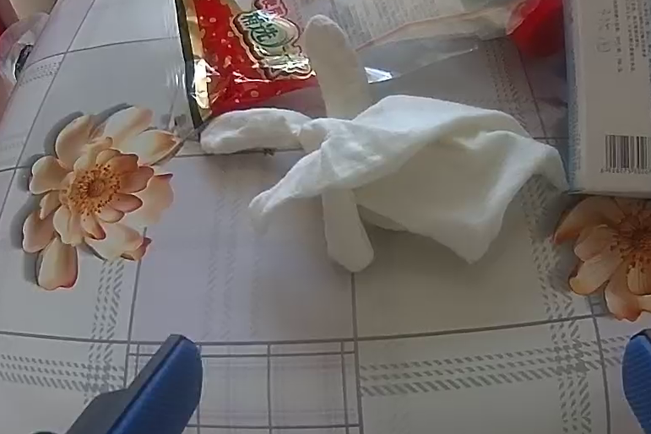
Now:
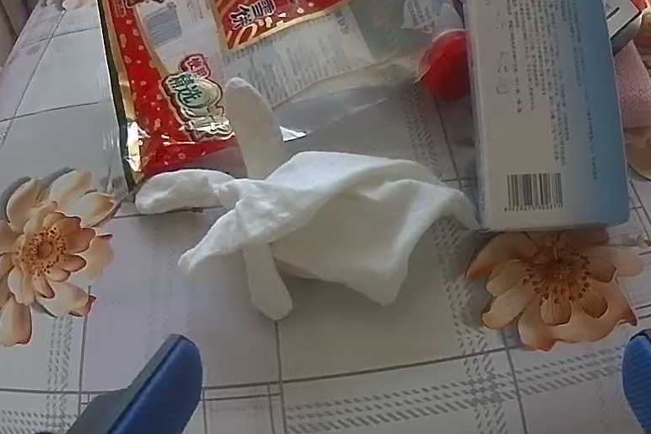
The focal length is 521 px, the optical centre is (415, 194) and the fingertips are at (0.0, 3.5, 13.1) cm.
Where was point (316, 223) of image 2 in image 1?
[406, 170]
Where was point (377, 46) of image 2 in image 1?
out of view
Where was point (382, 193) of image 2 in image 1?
[478, 143]
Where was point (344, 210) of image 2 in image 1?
[435, 159]
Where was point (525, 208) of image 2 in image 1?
[621, 171]
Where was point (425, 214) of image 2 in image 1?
[521, 168]
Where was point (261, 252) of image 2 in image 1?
[344, 197]
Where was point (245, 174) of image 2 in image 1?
[327, 115]
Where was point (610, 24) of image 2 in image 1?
out of view
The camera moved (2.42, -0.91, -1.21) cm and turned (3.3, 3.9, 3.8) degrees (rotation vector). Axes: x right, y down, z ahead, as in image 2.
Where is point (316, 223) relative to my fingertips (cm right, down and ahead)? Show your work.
In image 1: (406, 170)
Lens distortion: small
Without the rotation = (406, 170) rotated by (-3.3, -3.9, -3.8) degrees = (370, 202)
Parallax in x = 370 − 316 = 54 px
Pixels from centre = 370 − 415 = -45 px
Depth = (focal length × move right − pixels from centre × move ahead) / parallax = (521 × 2.42 − (-45) × (-1.21)) / 54 = (1260.82 − 54.45) / 54 = 1206.37 / 54 = 22.3 cm
Right of the camera = (x − centre x) × depth / focal length = (316 − 415) × 22.3 / 521 = -4.2 cm
Down from the camera = (y − centre y) × depth / focal length = (223 − 194) × 22.3 / 521 = 1.2 cm
From the fingertips = (right, down, depth) − fingertips = (-4.2, 1.2, 22.3) − (0.0, 3.5, 13.1) = (-4.2, -2.3, 9.2) cm
Would closing now pinch that exact spot? no
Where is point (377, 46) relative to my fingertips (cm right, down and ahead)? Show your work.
In image 1: out of view, so can't triangulate
Depth by eye ≈ 28.6 cm
Right of the camera ≈ -2.2 cm
Down from the camera ≈ -8.4 cm
From the fingertips = (right, down, depth) − fingertips = (-2.2, -8.4, 28.6) − (0.0, 3.5, 13.1) = (-2.2, -11.9, 15.5) cm
Would closing now pinch that exact spot? no
